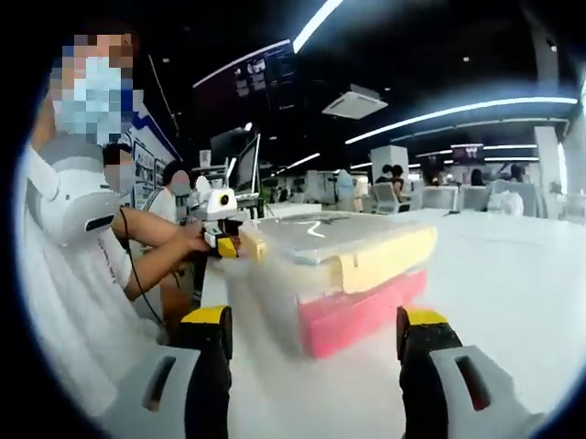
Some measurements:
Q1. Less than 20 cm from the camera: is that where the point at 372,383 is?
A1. Yes.

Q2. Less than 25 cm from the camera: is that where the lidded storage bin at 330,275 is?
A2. Yes.

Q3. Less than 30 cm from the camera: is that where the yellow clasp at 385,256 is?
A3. Yes.

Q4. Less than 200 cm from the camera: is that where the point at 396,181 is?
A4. No.

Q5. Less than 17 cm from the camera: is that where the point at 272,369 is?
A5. Yes.

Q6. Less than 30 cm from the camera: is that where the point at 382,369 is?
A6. Yes.

